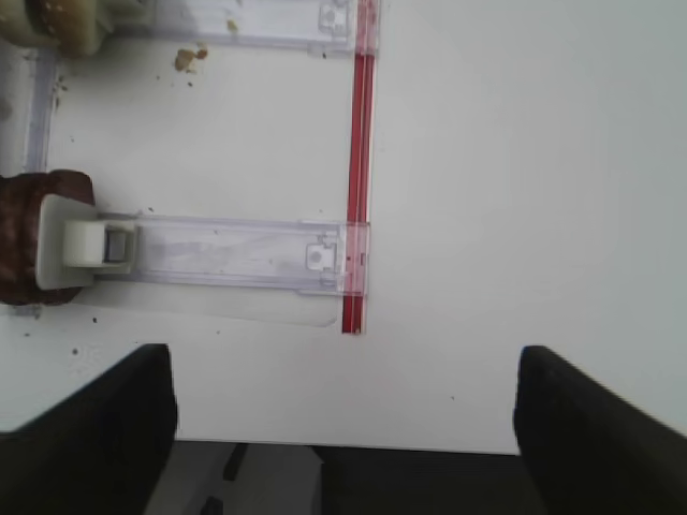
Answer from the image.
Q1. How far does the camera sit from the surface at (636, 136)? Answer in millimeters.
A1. 281

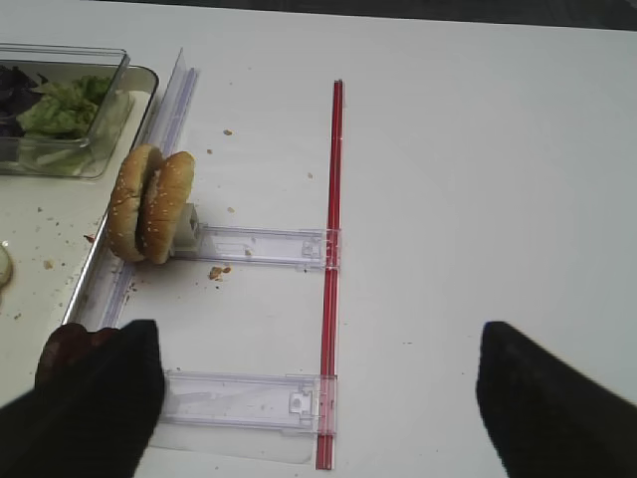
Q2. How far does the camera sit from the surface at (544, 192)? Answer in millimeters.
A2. 461

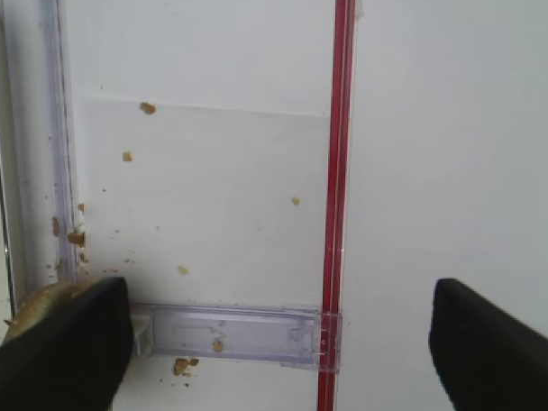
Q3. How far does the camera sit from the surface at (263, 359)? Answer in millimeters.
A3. 285

